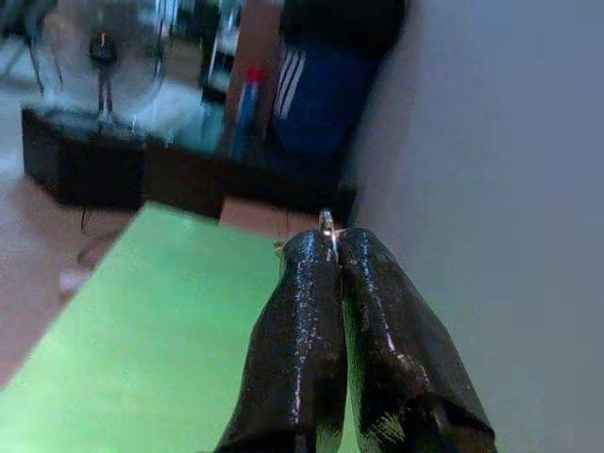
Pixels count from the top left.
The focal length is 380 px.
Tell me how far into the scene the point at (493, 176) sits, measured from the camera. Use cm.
47.5cm.
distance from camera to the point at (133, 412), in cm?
30.6cm.
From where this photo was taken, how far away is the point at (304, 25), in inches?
38.1in.
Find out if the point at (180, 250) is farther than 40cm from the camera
Yes.
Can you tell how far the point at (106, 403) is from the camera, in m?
0.307m.
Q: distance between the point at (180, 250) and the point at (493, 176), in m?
0.414m.
